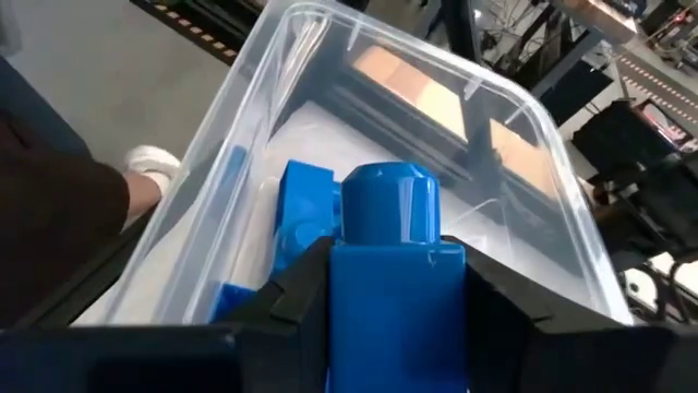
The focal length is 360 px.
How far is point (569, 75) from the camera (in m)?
1.733
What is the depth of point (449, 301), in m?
0.081
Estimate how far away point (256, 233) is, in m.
0.277
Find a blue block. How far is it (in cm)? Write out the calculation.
Position in the image: (396, 268)
Edges: (329, 278), (463, 277)
Size in pixels = √((463 - 329)² + (278 - 277)²) = 134 px
Actual size ≈ 3.1 cm
Depth = focal length × actual size / size in pixels = 360 × 3.1 / 134 = 8.3 cm
